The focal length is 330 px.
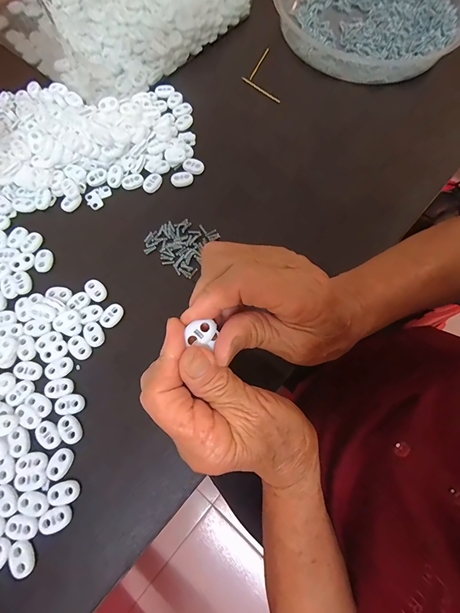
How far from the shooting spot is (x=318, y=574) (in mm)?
218

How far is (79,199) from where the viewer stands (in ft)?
1.086

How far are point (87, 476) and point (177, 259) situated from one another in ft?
0.634

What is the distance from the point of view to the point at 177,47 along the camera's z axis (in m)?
0.376

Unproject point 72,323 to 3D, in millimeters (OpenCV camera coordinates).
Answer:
(-135, 14, 281)

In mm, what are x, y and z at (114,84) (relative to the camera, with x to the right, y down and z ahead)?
(-132, -255, 376)

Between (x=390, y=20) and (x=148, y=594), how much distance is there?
1229 mm

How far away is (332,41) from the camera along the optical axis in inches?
16.10

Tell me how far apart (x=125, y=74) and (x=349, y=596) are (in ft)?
1.736

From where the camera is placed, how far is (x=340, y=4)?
43.1 cm

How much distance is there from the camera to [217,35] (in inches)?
16.01

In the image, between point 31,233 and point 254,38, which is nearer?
point 31,233

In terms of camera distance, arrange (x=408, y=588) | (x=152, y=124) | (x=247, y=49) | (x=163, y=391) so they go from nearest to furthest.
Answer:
1. (x=163, y=391)
2. (x=408, y=588)
3. (x=152, y=124)
4. (x=247, y=49)

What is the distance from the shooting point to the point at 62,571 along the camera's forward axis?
0.746ft

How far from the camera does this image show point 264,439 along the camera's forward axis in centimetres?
17.8

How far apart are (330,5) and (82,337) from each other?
1.697 ft

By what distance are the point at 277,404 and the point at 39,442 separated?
0.628 ft

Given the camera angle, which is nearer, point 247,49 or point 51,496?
point 51,496

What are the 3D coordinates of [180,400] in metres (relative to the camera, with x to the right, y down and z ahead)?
(-0.026, 0.049, 0.171)

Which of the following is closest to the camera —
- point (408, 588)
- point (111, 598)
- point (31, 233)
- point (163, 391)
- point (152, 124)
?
point (163, 391)

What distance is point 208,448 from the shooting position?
16.7cm

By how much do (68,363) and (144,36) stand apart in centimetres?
37.2
